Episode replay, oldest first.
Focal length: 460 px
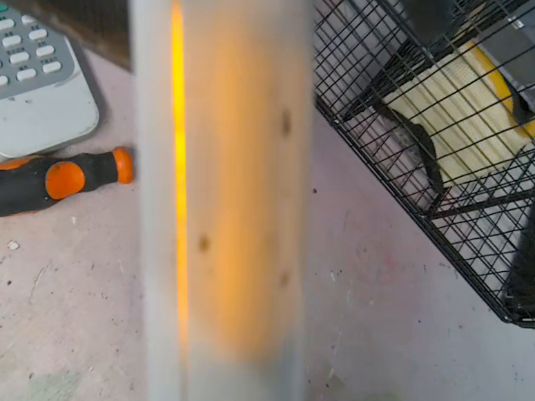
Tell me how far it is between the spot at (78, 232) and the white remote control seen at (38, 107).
2.5 in
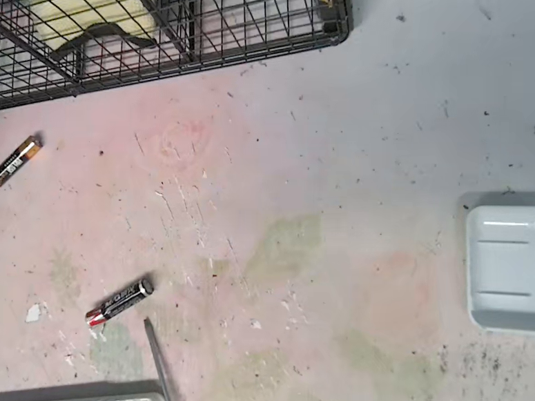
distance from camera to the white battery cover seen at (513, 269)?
9.3 in
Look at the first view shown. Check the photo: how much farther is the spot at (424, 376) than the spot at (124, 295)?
2.7 in
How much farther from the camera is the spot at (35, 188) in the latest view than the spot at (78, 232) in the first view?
2.7 in
